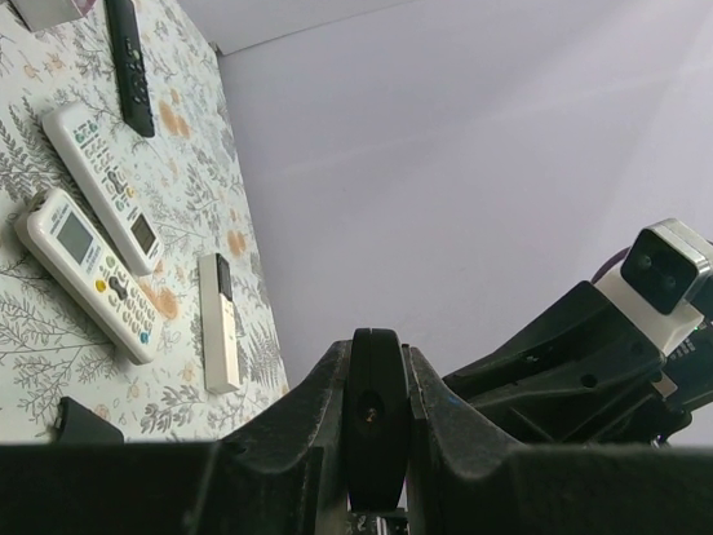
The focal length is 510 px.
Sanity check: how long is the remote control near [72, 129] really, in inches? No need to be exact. About 5 in.
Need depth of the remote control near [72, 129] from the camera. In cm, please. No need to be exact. That's 34 cm.
